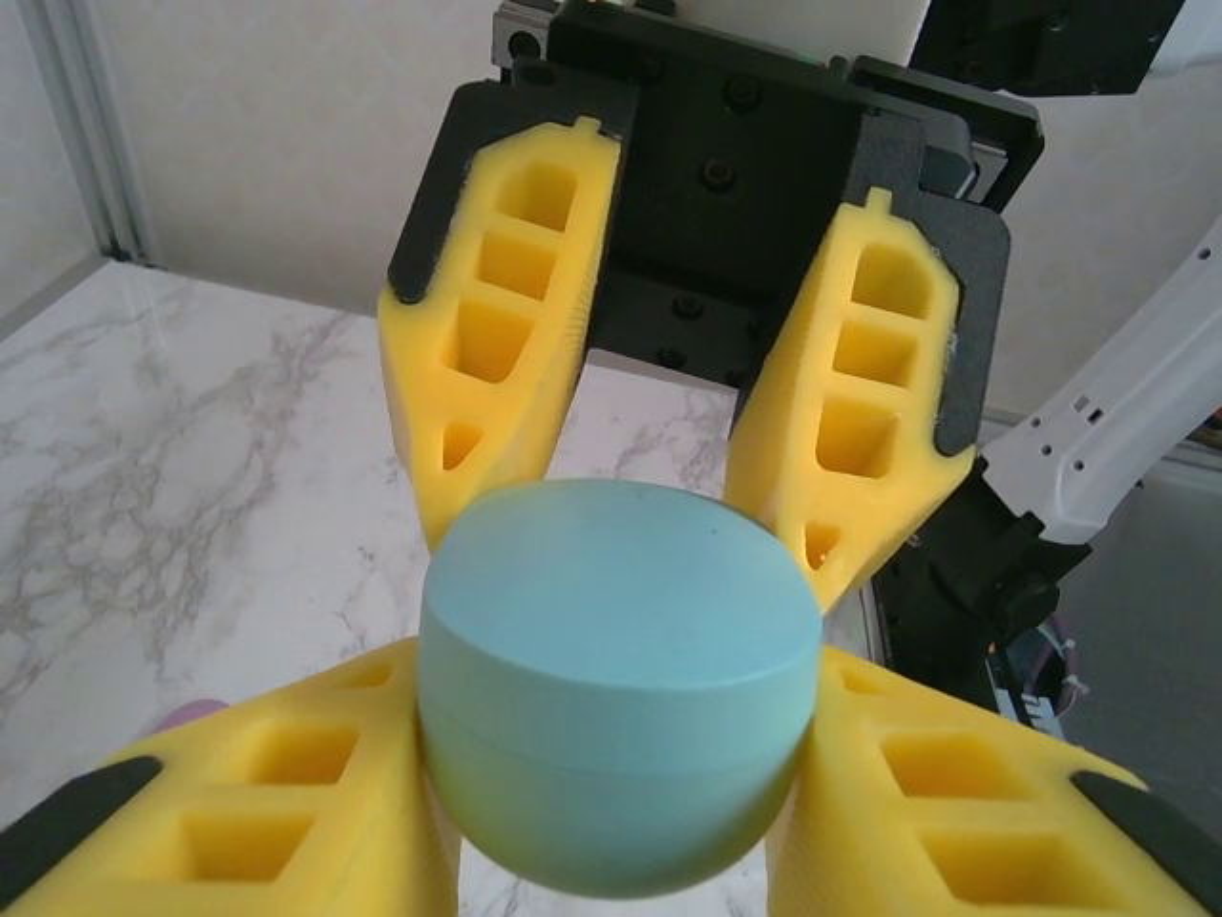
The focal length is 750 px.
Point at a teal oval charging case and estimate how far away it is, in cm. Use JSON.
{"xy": [617, 663], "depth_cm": 5.9}
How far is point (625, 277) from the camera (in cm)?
15.1
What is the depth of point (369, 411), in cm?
60.8
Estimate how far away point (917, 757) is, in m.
0.066
